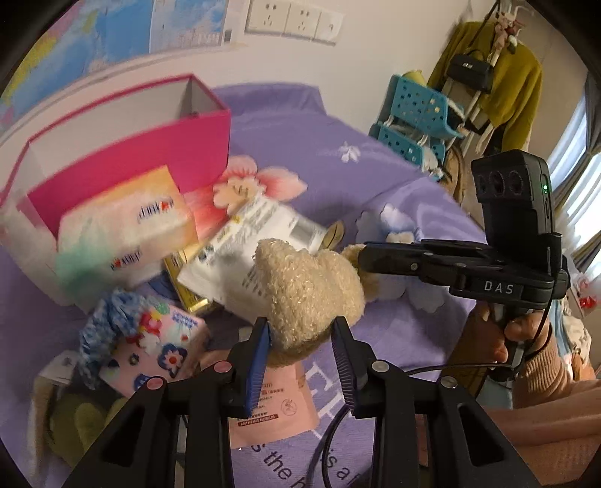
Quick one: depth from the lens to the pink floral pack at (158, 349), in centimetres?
11.6 centimetres
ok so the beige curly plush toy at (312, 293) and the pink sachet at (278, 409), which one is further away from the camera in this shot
The pink sachet
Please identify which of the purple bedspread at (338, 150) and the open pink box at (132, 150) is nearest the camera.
The open pink box
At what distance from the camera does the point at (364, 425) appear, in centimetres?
14.4 centimetres
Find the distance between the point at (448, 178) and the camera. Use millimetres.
836 millimetres
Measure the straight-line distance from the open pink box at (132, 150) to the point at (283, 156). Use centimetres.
21.3 centimetres
